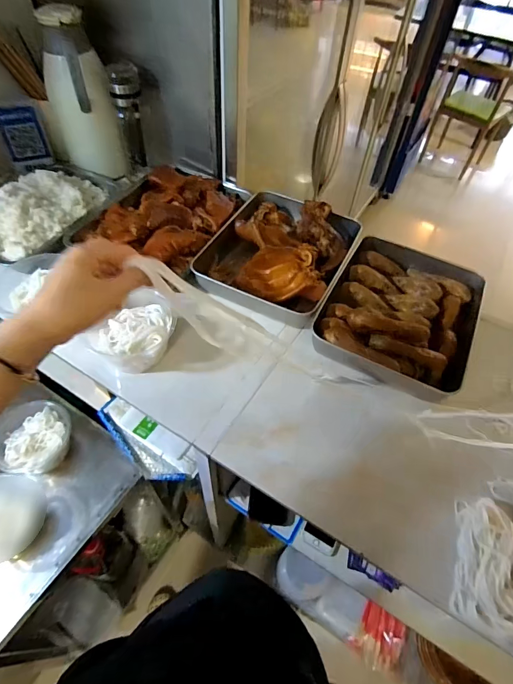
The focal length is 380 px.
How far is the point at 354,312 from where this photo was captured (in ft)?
2.064

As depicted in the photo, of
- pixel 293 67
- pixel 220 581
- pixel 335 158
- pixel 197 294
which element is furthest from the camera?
pixel 335 158

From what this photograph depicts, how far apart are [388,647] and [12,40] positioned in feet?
5.372

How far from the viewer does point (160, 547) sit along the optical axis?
3.869 ft

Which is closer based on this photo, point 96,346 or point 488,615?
point 488,615

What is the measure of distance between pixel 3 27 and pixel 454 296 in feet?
3.280

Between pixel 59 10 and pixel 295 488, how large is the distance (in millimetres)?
926

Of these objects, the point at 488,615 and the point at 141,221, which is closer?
the point at 488,615

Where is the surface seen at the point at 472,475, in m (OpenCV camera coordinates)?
(0.309, 0.191, 0.537)

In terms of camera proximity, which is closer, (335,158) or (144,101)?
(144,101)

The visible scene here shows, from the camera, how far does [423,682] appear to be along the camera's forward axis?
0.950m

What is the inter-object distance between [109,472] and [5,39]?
0.878 meters

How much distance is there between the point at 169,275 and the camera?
1.253 feet

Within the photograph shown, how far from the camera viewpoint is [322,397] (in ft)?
1.891

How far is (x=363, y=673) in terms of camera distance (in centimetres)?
107.9

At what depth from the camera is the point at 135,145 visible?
2.766 ft

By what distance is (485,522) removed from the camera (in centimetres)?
46.6

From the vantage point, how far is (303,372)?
1.953 ft

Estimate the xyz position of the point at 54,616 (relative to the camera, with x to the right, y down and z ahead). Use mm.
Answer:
(-520, 709, 981)

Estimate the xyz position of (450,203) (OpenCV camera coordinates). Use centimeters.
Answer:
(127.6, -91.2, 249.6)

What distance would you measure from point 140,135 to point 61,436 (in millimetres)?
641

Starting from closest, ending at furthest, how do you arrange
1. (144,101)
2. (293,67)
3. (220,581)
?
(220,581) < (144,101) < (293,67)

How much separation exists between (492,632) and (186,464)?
0.512 meters
